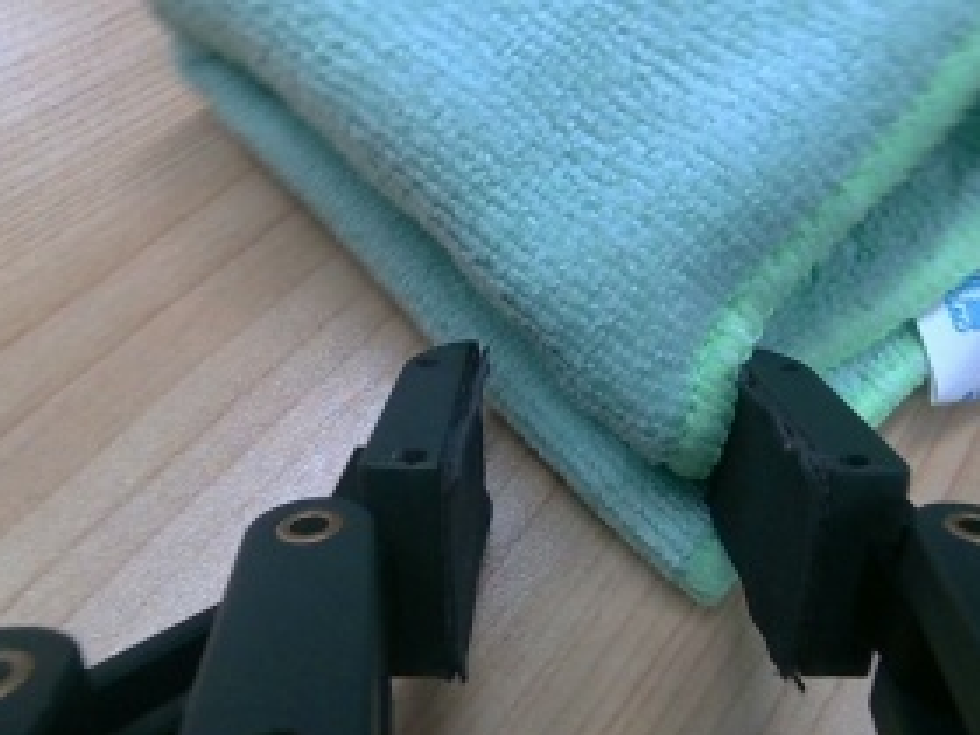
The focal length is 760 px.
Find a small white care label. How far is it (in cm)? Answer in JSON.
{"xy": [971, 327], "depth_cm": 10.6}
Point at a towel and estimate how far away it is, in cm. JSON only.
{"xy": [642, 187], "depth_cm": 8.7}
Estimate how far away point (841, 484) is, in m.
0.070
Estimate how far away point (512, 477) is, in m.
0.108
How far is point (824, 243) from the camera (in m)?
0.088
